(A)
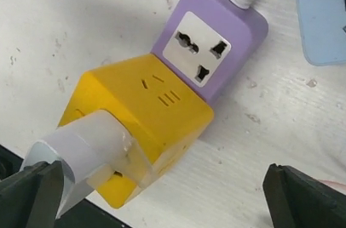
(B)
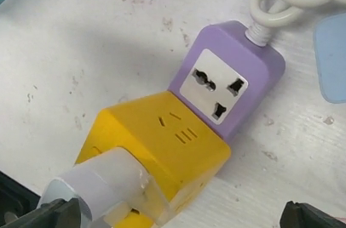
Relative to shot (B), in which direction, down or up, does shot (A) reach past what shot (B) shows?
down
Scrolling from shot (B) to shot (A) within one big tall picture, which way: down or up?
down
